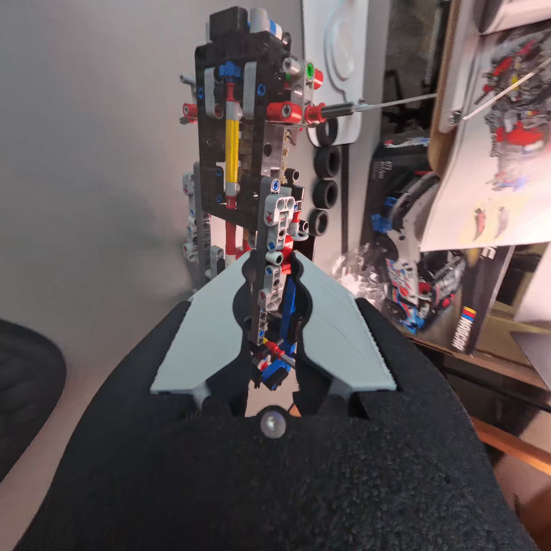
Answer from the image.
(1) For this image, determine the depth of the model @ 238,134. Use centimetres. Just the number.
Solution: 12.0
(2) What is the depth value of pixel 395,291 (centimetres)? Just the number.
Solution: 52.8
(3) How far away from the viewer does pixel 54,254 sit (centimetres)? Just the number.
Solution: 15.4
(4) Need to know if pixel 378,225 is further from the camera than the open instruction booklet @ 492,149.
Solution: yes
(5) From this vantage point, how far off is the kit box @ 417,283 (centimetres)? Just the number.
Solution: 49.3
(6) how far is it the kit box @ 417,283 to the open instruction booklet @ 492,149
Use centimetres. Just the number.
Solution: 29.8
